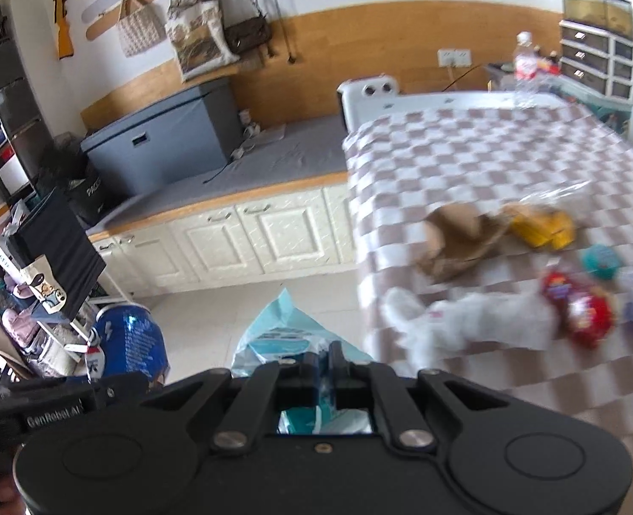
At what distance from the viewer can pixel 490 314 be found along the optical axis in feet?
0.74

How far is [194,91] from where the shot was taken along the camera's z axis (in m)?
1.06

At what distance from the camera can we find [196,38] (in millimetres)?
1112

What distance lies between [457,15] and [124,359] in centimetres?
168.1

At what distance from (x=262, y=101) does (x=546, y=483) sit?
5.374 feet

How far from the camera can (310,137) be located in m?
1.28

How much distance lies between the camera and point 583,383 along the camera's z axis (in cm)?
19.1

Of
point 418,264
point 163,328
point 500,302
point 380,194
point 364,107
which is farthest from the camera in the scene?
point 163,328

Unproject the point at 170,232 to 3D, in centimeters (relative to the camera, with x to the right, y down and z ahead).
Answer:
(-63.7, -11.2, 127.9)

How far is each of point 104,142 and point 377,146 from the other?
1.30 meters

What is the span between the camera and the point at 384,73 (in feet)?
4.26

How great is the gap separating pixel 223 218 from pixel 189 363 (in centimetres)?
62.8

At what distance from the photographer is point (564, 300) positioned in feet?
0.74

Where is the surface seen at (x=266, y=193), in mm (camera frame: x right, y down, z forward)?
(-179, -227, 1105)

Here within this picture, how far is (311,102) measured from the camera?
4.668ft

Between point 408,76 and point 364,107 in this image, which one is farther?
point 408,76

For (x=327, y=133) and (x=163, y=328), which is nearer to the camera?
(x=327, y=133)

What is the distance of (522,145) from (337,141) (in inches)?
31.33

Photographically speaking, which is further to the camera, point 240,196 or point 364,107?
point 240,196

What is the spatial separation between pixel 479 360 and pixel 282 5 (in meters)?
1.53

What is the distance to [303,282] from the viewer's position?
4.652ft

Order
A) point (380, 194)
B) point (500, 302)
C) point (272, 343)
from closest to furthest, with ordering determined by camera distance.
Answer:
point (272, 343), point (500, 302), point (380, 194)

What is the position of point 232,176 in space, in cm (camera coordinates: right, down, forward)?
(-32.6, -31.6, 118.1)
